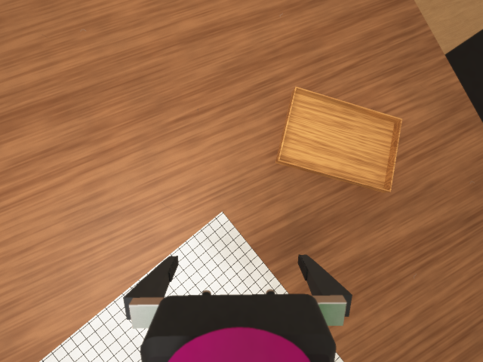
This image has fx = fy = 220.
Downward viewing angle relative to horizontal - 81°
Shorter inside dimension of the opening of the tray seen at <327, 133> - 9.8 cm
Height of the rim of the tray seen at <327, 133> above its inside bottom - 1.1 cm
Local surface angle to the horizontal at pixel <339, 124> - 0°
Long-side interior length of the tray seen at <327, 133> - 14.8 cm
